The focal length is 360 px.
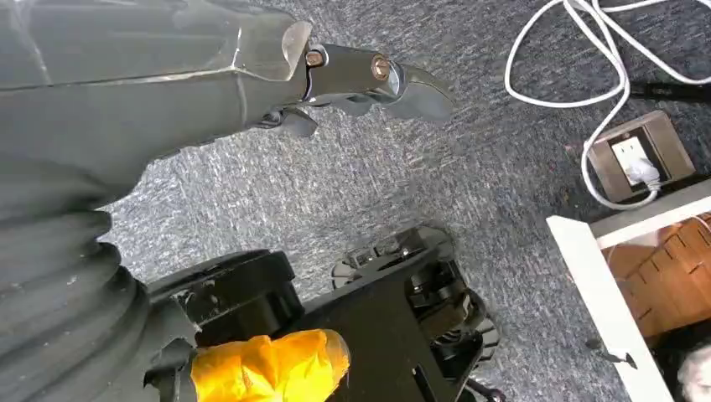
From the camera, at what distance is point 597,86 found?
1.586 feet

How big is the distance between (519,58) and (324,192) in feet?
1.173

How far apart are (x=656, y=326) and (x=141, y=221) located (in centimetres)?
87.9

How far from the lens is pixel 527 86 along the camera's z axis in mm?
508

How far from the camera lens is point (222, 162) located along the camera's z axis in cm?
66.2

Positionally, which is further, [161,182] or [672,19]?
[161,182]

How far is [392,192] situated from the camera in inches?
22.64

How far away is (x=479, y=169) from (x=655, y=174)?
8.53 inches

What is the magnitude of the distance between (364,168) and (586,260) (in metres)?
0.335

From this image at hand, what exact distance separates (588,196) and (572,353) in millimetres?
230

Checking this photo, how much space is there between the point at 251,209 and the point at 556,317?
1.722 ft

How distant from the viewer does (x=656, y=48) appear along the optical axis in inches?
18.20

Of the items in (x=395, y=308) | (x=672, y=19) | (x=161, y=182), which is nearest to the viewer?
(x=395, y=308)

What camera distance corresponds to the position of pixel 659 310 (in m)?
0.460

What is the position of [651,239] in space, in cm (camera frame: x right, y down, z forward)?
(37.9, 4.7, 46.2)

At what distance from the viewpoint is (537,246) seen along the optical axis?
518 mm

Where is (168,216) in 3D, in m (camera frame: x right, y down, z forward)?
(-0.379, 0.027, 0.705)

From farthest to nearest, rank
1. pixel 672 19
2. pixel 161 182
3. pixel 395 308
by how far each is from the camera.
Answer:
pixel 161 182 → pixel 672 19 → pixel 395 308

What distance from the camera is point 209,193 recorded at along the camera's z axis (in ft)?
2.212

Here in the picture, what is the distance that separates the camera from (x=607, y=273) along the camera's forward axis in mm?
397

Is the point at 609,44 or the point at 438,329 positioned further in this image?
the point at 609,44

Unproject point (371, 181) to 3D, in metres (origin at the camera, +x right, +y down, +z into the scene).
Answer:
(0.018, -0.035, 0.584)

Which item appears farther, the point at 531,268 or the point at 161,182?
the point at 161,182
